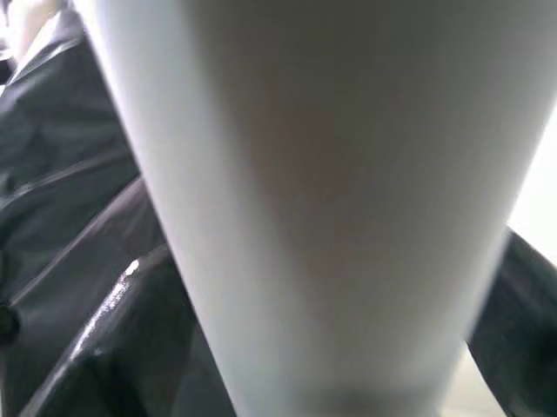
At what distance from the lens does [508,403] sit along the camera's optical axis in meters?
0.064

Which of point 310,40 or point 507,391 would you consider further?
point 507,391

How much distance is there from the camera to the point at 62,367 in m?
0.056

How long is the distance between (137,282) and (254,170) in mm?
34

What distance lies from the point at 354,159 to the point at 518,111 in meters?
0.029

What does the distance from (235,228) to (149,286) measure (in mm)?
22

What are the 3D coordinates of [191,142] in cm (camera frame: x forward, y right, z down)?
(5.5, -1.4, -1.0)

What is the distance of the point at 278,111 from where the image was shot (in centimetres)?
4.6

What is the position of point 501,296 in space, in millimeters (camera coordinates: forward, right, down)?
(63, 40, 17)

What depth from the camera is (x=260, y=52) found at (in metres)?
0.044

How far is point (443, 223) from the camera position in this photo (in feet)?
0.190

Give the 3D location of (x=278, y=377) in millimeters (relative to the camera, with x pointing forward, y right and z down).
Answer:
(63, 0, 31)

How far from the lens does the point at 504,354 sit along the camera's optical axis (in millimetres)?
64

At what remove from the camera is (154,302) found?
2.56 inches

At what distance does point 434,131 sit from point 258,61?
1.03 inches

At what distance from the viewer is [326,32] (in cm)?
4.1

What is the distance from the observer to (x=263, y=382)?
66mm

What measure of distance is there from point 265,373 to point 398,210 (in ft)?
0.125
